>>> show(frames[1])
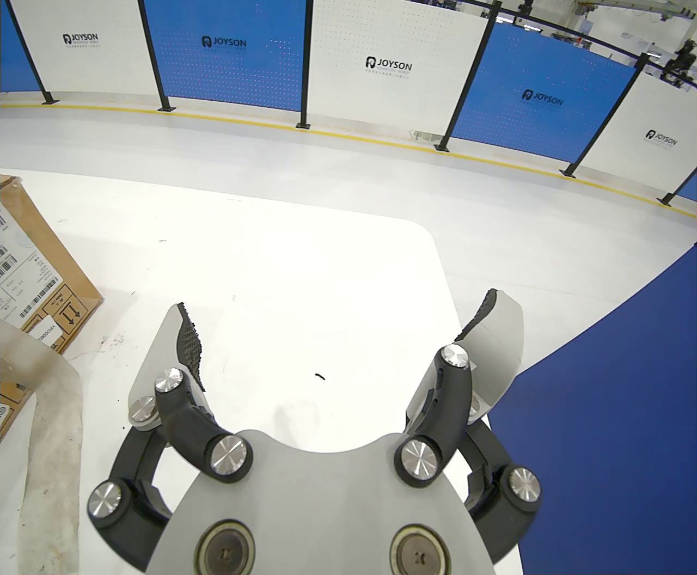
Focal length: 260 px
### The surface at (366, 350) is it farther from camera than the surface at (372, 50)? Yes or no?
no

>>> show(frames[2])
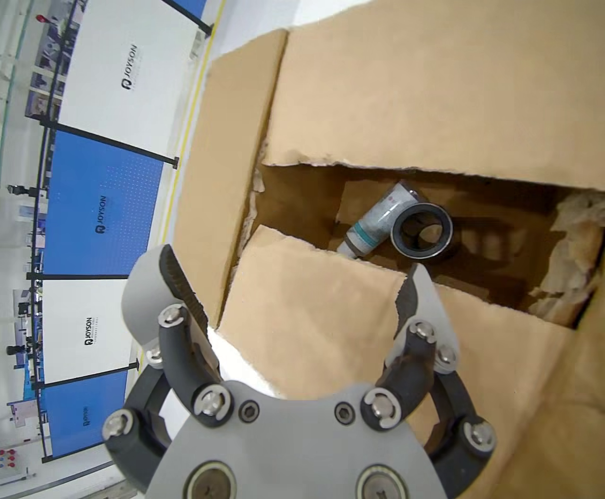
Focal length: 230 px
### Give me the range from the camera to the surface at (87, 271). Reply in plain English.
Approximately 7.6 feet.

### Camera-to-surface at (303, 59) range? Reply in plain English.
Approximately 0.6 feet.

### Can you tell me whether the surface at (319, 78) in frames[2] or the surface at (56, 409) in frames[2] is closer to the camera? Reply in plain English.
It looks like the surface at (319, 78) in frames[2] is nearer.

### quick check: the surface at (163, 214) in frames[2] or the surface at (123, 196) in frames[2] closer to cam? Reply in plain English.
The closer one is the surface at (123, 196) in frames[2].

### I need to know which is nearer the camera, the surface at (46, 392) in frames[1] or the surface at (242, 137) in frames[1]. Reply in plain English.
The surface at (46, 392) in frames[1], it seems.

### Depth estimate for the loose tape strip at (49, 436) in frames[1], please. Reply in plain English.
Roughly 0.7 feet.

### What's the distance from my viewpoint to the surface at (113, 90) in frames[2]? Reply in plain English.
The camera is 6.4 feet from the surface at (113, 90) in frames[2].

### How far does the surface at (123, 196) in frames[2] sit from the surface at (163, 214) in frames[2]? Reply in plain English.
roughly 1.5 feet

